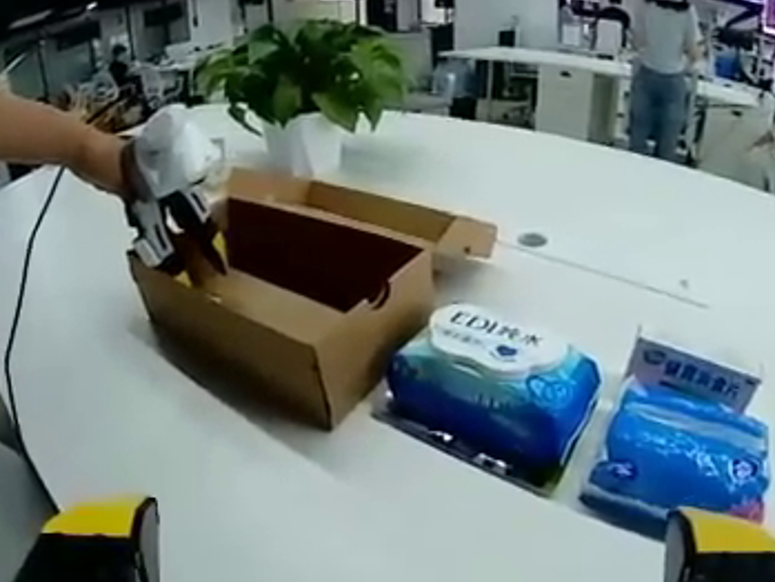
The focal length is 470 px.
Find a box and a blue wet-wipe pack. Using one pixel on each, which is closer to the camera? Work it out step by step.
Box: at (325, 292), depth ≈ 50.6 cm
Blue wet-wipe pack: at (496, 383), depth ≈ 31.1 cm
Depths: 31.1 < 50.6
Answer: blue wet-wipe pack
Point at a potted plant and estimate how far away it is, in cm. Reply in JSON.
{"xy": [314, 76], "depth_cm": 71.1}
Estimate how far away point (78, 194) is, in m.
0.90
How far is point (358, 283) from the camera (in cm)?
47.3
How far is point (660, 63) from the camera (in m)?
2.18
